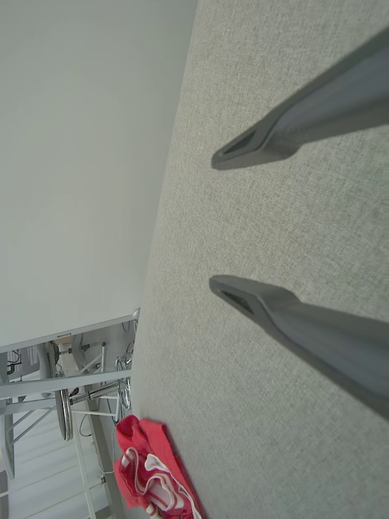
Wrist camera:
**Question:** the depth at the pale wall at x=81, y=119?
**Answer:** 41.8 centimetres

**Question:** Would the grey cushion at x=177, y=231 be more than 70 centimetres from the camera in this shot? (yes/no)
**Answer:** no

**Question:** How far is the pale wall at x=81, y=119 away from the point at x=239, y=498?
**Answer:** 53.3 centimetres

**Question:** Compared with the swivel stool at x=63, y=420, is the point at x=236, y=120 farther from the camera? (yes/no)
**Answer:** no

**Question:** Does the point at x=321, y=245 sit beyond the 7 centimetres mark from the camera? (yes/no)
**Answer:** yes

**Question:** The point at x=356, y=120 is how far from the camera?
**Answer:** 5.9 centimetres

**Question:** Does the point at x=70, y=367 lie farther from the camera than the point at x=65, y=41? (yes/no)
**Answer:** yes

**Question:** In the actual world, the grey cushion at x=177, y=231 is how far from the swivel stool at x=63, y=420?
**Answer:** 134.8 centimetres

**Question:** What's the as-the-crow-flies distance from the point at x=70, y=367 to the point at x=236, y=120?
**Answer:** 299.1 centimetres

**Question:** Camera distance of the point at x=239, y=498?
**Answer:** 25.0 centimetres

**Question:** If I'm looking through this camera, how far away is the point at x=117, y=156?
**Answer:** 49.1 centimetres

